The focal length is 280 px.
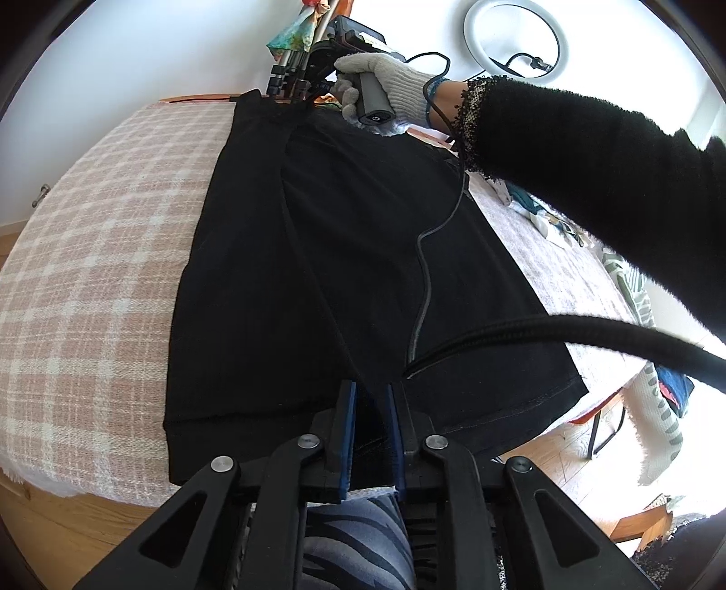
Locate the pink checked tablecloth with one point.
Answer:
(91, 272)

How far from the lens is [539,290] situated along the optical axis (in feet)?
0.957

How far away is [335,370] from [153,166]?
0.273 meters

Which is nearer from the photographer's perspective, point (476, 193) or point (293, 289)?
point (293, 289)

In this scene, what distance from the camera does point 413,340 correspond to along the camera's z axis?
0.170m

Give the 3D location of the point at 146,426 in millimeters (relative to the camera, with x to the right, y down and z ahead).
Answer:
(-105, 54, 95)

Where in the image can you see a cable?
[428,283]

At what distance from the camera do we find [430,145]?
0.443 metres

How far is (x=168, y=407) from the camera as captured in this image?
0.101 metres

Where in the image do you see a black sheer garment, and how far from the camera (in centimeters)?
[317, 236], 19.3 centimeters

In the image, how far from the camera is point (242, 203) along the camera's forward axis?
186 millimetres

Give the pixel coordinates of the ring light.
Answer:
[515,41]

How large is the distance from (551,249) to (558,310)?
0.185 meters

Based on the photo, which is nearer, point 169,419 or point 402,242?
point 169,419

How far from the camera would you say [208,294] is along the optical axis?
0.139 meters

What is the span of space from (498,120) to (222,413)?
0.245 meters

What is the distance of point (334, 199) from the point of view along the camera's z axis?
22.7cm

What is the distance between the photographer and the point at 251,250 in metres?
0.164

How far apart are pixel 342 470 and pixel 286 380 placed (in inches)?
2.85

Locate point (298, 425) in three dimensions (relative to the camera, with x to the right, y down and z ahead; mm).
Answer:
(-31, 52, 119)
